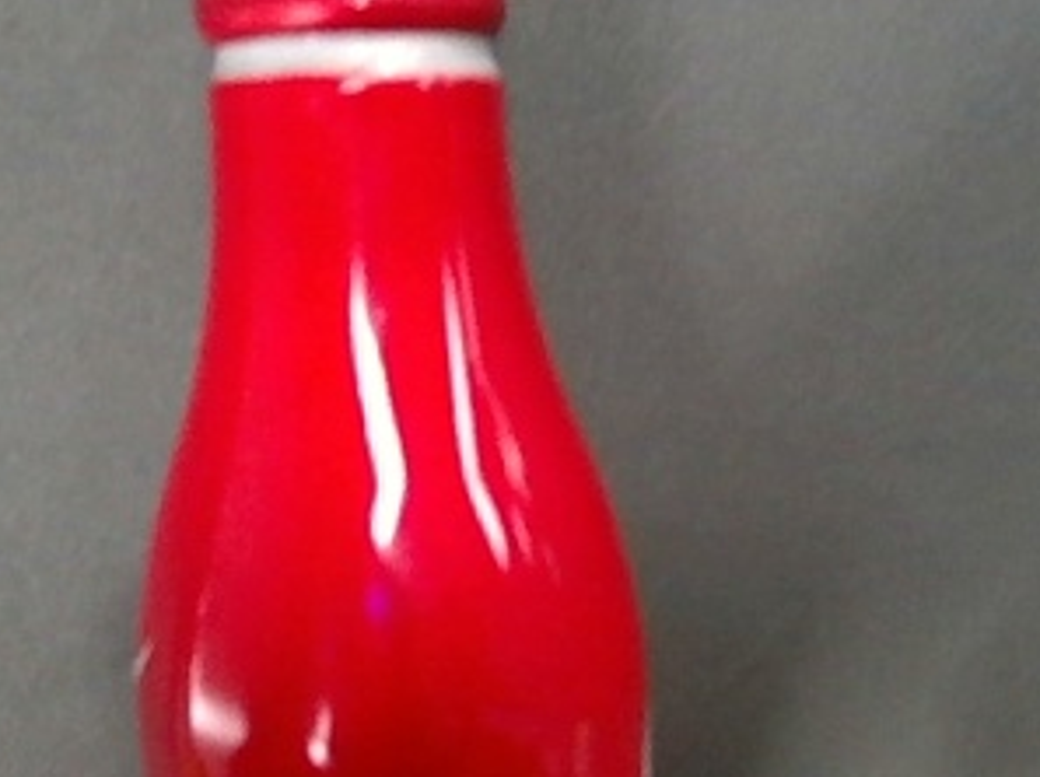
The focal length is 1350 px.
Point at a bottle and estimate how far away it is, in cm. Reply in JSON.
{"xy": [400, 642], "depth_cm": 10.7}
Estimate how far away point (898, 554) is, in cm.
16.2
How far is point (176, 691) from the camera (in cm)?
11.5
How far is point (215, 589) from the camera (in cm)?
11.1
